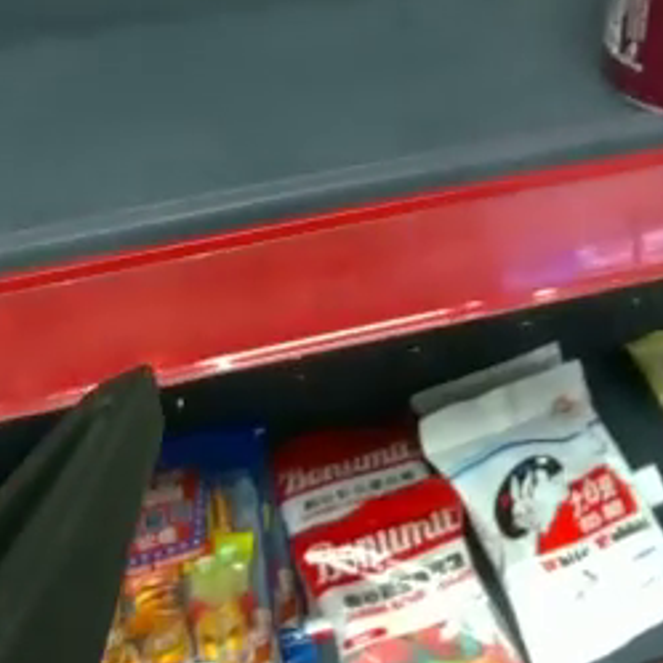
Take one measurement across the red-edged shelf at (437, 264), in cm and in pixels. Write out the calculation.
Physical size ≈ 3.8 cm
Edges: (423, 197), (449, 322)
Apparent size = sqrt((449 - 423)^2 + (322 - 197)^2) = 128 px
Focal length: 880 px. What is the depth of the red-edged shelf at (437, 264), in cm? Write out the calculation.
Depth = focal length * physical size / apparent size = 880 * 3.8 / 128 = 26.1 cm
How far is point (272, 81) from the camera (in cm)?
30.9
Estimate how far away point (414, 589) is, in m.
0.607
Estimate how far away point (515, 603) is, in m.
0.615
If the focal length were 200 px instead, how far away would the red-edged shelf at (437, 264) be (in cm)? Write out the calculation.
Depth = focal length * physical size / apparent size = 200 * 3.8 / 128 = 5.9 cm
